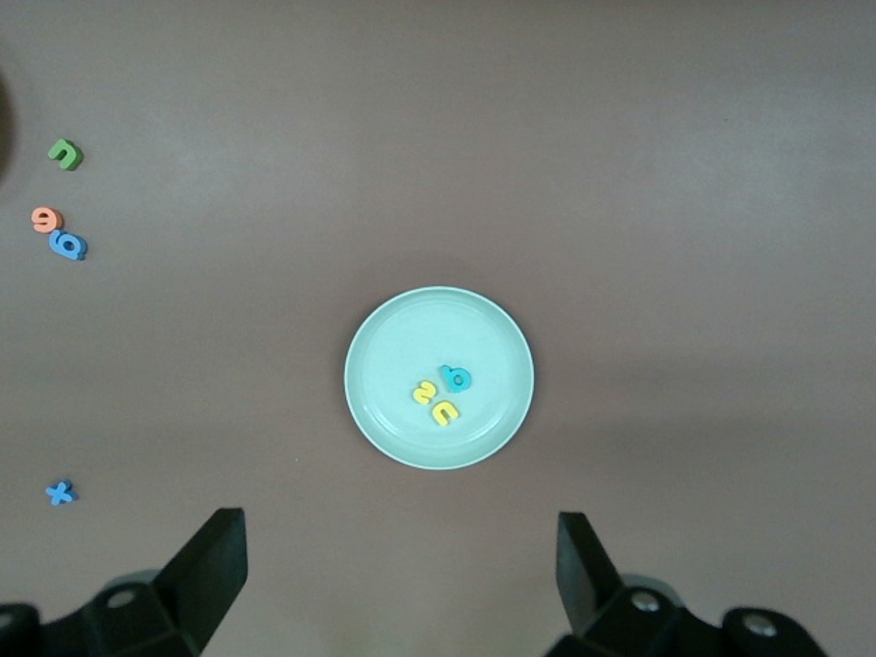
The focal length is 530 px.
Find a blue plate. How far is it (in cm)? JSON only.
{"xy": [440, 372], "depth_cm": 57.4}
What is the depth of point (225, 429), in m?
0.59
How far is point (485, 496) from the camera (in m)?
0.60
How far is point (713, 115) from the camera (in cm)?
53.6
